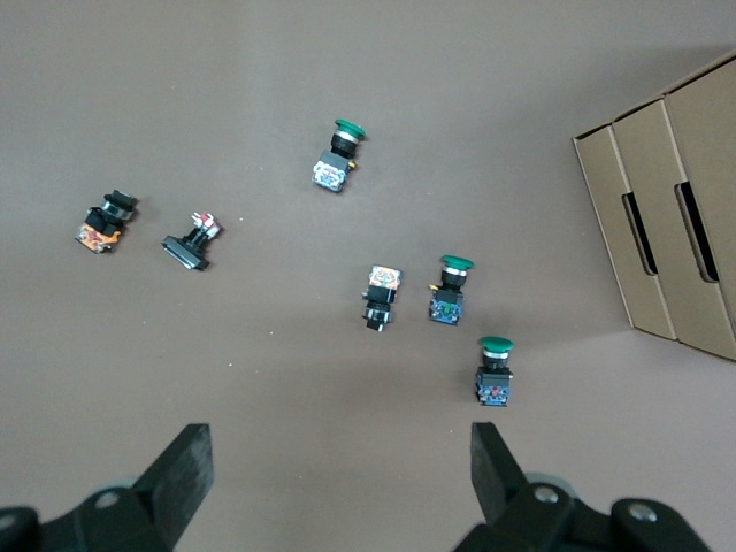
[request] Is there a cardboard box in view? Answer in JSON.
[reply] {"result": true}
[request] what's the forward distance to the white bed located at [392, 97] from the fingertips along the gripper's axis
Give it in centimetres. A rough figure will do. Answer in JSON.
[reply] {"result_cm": null}
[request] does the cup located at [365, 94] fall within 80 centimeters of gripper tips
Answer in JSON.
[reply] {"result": null}
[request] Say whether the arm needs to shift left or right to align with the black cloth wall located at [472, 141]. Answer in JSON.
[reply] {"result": null}
